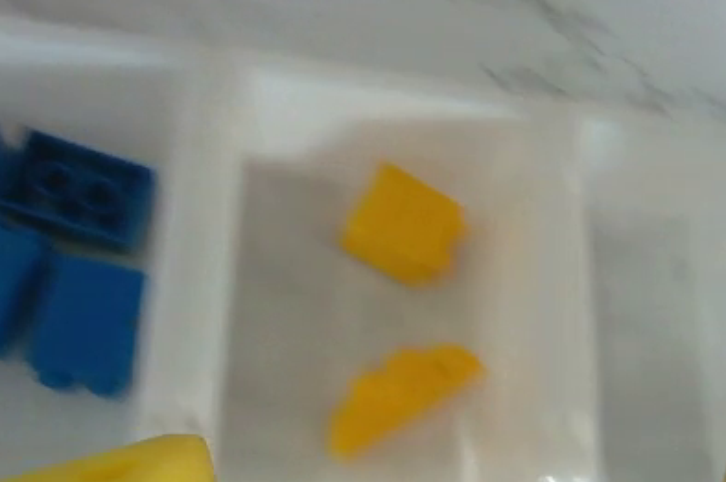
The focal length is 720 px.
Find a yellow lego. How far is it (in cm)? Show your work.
Position in the image: (404, 227)
Endpoints: (359, 202), (451, 254)
Span in pixels = √((451 - 359)² + (254 - 202)²) = 106 px
True span ≈ 4.2 cm
Depth = focal length · true span / span in pixels = 720 · 4.2 / 106 = 28.5 cm
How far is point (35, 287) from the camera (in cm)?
25.6
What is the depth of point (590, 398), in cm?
24.0
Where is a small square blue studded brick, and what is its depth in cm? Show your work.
Position in the image: (89, 309)
Endpoints: (76, 384), (97, 259)
Span in pixels = √((97 - 76)² + (384 - 259)²) = 127 px
True span ≈ 4.3 cm
Depth = focal length · true span / span in pixels = 720 · 4.3 / 127 = 24.4 cm
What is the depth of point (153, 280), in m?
0.213
